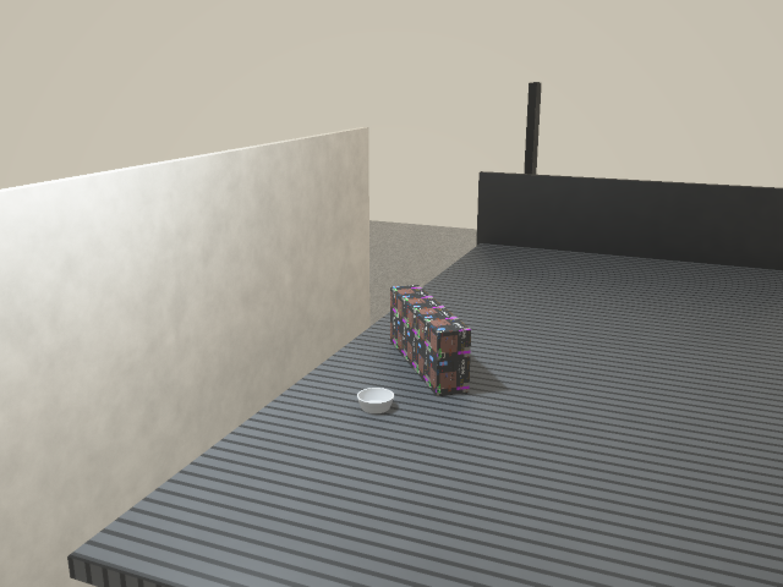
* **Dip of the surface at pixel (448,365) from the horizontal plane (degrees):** 90°
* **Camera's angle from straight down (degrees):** 73°
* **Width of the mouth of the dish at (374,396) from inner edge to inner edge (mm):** 51 millimeters
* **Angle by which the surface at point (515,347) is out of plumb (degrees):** 90°
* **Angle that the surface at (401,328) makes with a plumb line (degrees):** 0°
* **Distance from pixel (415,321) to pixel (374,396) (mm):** 156 millimeters
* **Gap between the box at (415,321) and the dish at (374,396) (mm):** 73 millimeters
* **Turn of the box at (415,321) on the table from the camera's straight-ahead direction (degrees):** 16°
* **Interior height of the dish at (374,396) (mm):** 17 millimeters
